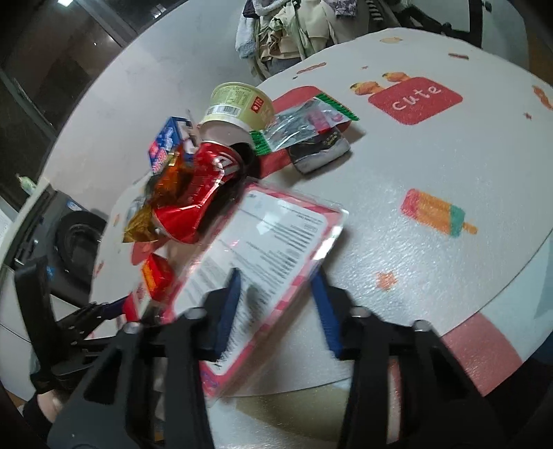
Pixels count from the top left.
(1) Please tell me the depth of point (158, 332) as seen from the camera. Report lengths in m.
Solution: Estimated at 0.068 m.
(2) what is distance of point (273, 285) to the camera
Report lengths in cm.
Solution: About 12.8 cm.
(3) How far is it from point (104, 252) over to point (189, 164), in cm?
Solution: Roughly 42.8 cm in a straight line.
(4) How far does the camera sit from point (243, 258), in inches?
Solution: The depth is 5.9 in.
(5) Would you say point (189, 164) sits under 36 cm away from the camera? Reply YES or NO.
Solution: YES
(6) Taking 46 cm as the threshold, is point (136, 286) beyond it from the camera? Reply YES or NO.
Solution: NO
